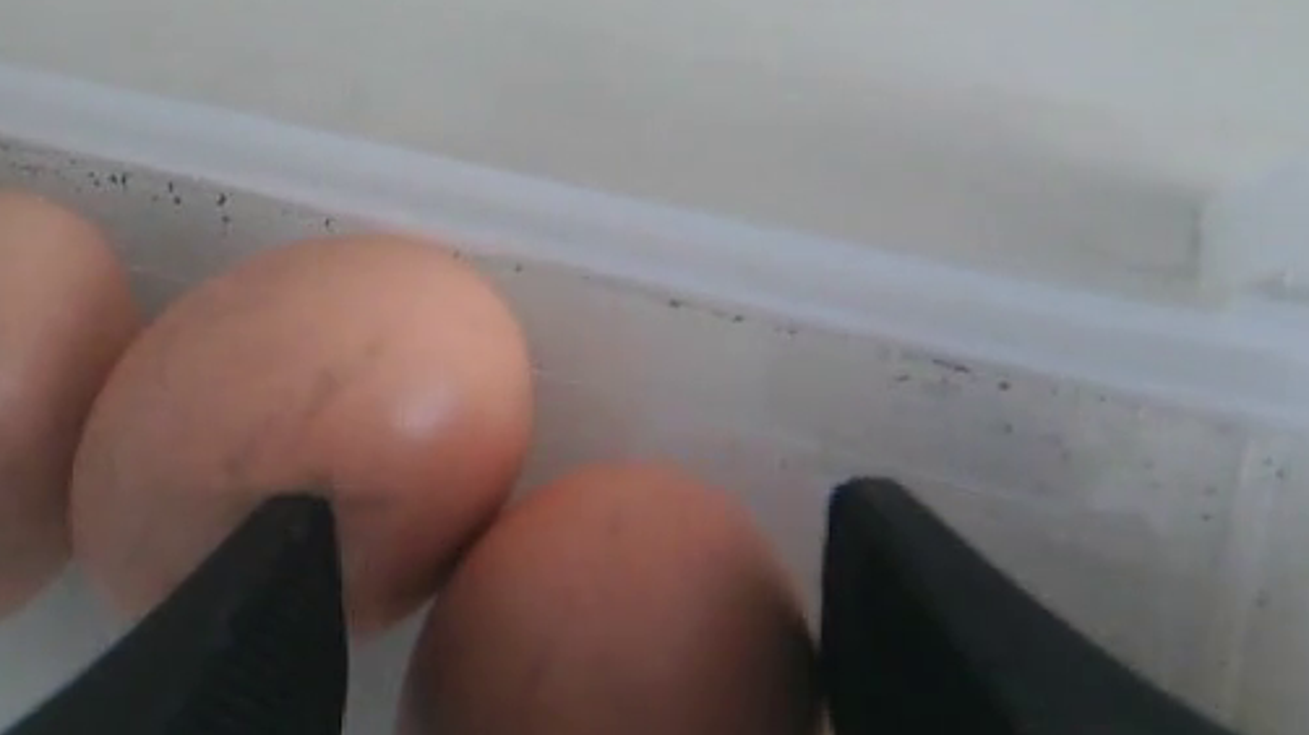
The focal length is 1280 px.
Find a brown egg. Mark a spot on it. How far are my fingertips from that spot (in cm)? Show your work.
Where the fingertips would meet: at (581, 584), depth ≈ 12.0 cm
Brown egg: at (611, 725), depth ≈ 10.7 cm
Ahead = object depth - fingertip depth = 10.7 - 12.0 = -1.3 cm
Right of the fingertips ≈ 0.2 cm
Down from the fingertips ≈ 0.8 cm
Straight-line distance = √(ahead² + right² + down²) = √((-1.3)² + 0.2² + 0.8²) = 1.5 cm
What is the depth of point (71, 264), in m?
0.150
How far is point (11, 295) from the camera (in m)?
0.143
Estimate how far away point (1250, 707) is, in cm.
14.3
